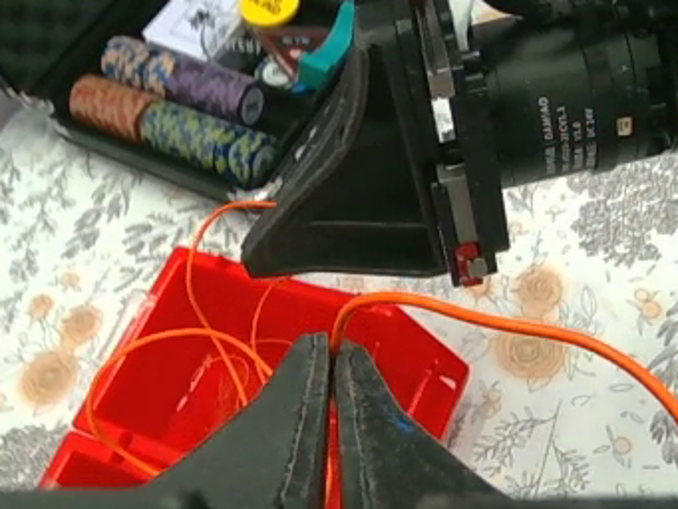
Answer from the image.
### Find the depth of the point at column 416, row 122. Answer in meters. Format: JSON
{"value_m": 0.243}

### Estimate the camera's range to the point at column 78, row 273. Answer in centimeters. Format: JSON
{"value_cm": 56.1}

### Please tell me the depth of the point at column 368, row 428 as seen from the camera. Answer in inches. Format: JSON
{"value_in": 3.8}

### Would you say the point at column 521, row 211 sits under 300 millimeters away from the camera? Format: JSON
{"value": false}

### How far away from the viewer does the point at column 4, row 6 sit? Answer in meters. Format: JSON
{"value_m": 0.576}

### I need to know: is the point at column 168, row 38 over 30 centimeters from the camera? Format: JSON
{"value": true}

